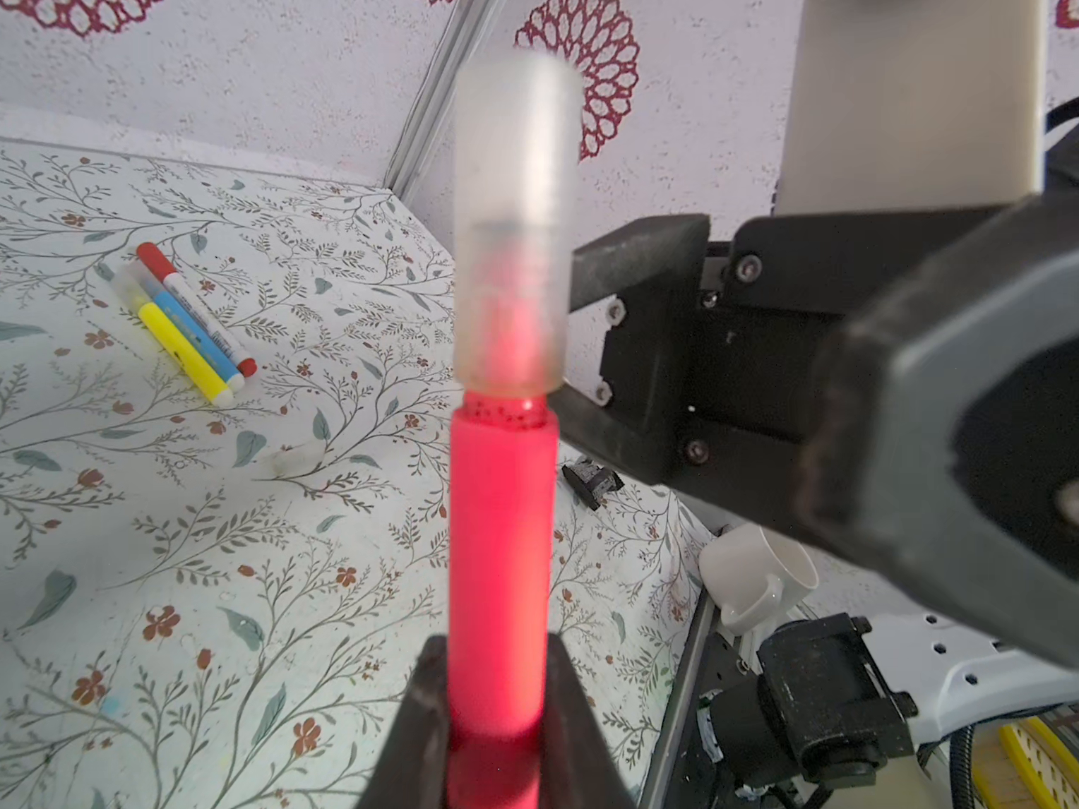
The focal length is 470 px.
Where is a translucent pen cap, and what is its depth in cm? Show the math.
Location: (520, 92)
Edge pixels: (455, 223), (568, 224)
Size in pixels = sqrt((568 - 455)^2 + (224 - 223)^2) = 113 px
Physical size: about 1.5 cm
Distance = focal length * physical size / size in pixels = 470 * 1.5 / 113 = 6.2 cm
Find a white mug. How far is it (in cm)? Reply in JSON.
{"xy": [756, 565], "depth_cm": 49.2}
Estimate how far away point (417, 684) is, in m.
0.07
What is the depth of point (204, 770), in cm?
22.7
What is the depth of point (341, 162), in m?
0.73
